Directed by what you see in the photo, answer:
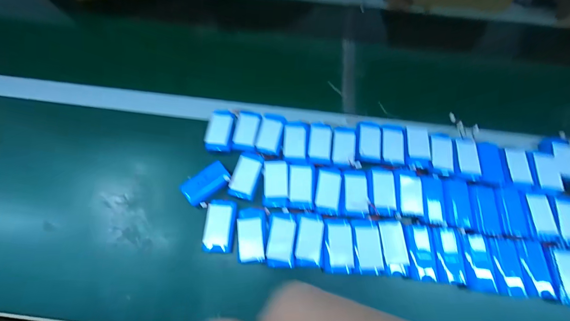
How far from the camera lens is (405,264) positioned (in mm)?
329

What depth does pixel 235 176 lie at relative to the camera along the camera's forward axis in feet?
1.182

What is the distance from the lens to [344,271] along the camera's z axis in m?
0.330

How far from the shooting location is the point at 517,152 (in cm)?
38.5

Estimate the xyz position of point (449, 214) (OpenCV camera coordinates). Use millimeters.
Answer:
(231, 75, 356)

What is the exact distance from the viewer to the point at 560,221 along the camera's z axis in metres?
0.349

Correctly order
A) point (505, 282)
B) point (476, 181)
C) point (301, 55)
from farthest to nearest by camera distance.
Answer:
point (301, 55) → point (476, 181) → point (505, 282)

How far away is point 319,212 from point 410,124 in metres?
0.207

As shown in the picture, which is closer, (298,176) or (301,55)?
(298,176)

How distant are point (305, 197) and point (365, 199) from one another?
82mm

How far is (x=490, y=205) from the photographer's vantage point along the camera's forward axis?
0.358 m

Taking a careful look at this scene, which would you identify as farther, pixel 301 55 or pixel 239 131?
pixel 301 55

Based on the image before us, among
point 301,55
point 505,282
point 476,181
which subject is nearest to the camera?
point 505,282

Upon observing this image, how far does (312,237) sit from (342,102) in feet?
0.801

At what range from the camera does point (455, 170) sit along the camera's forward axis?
0.376m

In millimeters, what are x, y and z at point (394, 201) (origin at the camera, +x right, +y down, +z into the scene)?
(153, 57, 353)

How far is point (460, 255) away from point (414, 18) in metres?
0.525

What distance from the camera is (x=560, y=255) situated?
33.3 cm

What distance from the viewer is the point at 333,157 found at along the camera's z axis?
38.1 centimetres

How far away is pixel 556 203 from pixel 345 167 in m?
0.293

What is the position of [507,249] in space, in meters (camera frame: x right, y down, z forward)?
(0.296, 0.118, 0.338)

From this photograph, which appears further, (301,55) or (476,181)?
(301,55)

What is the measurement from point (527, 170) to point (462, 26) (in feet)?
1.152
